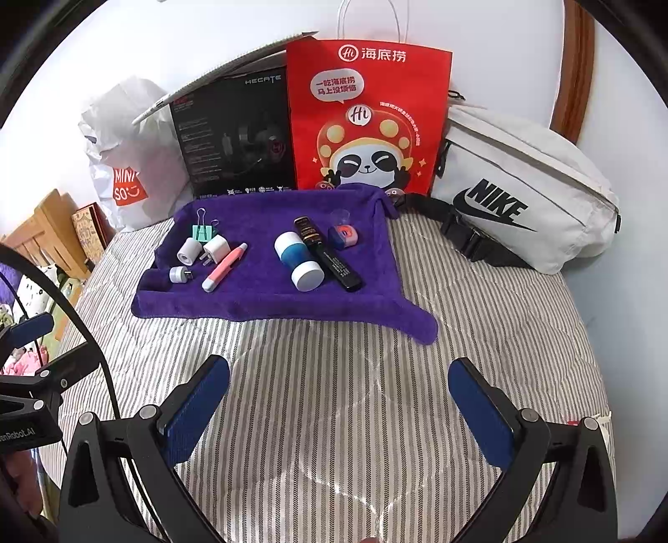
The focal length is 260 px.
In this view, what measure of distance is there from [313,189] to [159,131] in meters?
0.318

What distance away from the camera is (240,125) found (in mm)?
330

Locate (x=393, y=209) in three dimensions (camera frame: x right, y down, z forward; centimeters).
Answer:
(8.4, -11.7, 38.2)

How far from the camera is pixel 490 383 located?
9.10 inches

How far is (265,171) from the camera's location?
40.3 cm

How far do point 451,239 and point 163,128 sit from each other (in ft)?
1.771

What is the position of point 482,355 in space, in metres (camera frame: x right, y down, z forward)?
(0.163, 0.082, 0.252)

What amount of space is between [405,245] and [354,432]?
260 mm

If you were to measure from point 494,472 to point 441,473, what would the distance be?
0.061 meters

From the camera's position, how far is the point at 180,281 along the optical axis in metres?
0.306

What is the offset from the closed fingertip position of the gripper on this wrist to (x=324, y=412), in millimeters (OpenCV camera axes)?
(-16, 85, 93)

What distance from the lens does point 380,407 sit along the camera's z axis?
0.224m

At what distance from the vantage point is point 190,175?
1.290ft

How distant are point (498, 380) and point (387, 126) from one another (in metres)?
0.365

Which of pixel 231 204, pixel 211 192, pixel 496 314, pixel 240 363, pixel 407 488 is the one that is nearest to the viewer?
pixel 407 488

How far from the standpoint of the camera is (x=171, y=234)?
338mm

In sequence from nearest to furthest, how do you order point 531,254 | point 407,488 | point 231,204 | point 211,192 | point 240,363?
point 407,488, point 240,363, point 531,254, point 231,204, point 211,192

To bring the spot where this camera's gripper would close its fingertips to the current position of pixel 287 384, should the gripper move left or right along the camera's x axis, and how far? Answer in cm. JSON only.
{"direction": "left", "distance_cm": 5.3}

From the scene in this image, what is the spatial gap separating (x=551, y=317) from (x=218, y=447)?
45.0 centimetres

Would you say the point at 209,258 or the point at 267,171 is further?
the point at 267,171

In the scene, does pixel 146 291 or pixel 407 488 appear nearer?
pixel 407 488

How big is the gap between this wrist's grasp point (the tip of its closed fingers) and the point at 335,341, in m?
0.142

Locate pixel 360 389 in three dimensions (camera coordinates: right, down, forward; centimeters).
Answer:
(2.1, 10.3, 23.7)

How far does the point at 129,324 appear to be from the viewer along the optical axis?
0.911ft

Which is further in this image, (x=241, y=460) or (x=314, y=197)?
(x=314, y=197)

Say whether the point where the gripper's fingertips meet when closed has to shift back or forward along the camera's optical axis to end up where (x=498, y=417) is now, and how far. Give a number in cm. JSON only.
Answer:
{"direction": "back", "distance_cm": 6.6}

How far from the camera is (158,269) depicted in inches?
11.74
